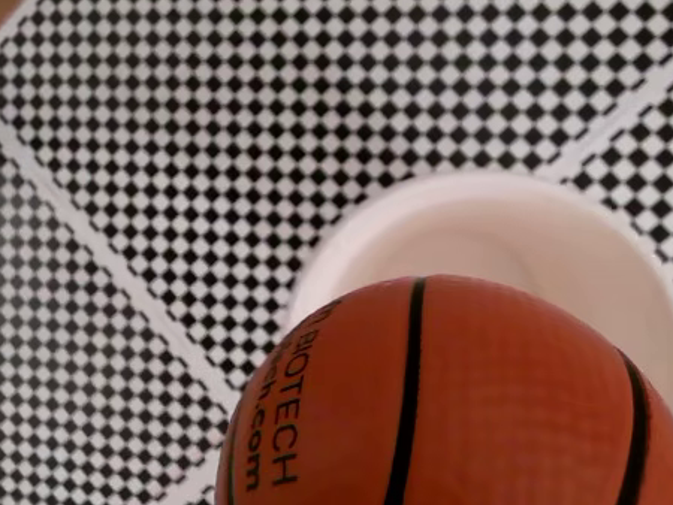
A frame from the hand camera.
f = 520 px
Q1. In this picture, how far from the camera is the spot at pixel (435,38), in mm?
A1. 194 mm.

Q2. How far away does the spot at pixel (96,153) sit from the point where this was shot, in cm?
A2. 22.3 cm.

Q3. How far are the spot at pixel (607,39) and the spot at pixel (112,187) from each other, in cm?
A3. 20.2 cm.

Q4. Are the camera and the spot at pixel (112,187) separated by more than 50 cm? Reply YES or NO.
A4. NO.

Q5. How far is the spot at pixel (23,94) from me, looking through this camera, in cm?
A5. 22.6 cm.

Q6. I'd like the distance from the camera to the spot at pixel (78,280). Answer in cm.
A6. 23.3 cm.

